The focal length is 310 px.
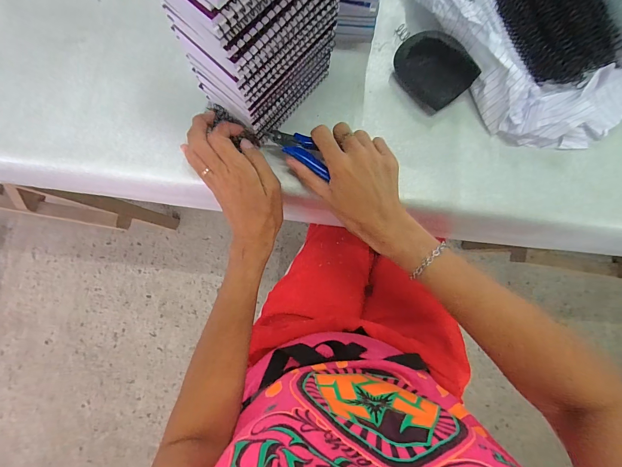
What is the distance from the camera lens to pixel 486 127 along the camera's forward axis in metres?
0.369

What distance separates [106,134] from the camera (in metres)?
0.388

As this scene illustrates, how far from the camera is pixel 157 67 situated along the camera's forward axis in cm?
39.8

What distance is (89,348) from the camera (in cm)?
111.8

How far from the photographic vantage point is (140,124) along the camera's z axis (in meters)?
0.388

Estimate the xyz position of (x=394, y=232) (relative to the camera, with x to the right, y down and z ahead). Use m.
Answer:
(0.084, -0.001, 0.315)

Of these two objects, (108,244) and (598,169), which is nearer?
(598,169)

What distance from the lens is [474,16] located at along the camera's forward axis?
33.2 cm

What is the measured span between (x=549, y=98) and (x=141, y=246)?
123.4 centimetres

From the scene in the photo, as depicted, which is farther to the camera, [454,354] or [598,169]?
[454,354]

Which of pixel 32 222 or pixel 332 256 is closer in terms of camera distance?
pixel 332 256

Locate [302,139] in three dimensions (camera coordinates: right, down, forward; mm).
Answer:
(-9, -104, 349)

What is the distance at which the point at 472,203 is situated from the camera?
362 millimetres

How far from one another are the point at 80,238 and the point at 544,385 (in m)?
1.393

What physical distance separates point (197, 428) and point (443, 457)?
0.227 meters

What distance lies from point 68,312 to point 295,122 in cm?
123.2

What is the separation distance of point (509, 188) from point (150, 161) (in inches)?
16.73

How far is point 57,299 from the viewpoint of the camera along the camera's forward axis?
1150 mm

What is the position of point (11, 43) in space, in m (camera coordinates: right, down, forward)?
(-0.388, -0.247, 0.408)

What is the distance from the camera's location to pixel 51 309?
1.144 m

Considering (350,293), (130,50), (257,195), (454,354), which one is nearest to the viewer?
(257,195)

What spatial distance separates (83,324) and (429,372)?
121.2 cm

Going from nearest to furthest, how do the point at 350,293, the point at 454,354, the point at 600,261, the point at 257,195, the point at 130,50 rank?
the point at 257,195 → the point at 130,50 → the point at 454,354 → the point at 350,293 → the point at 600,261
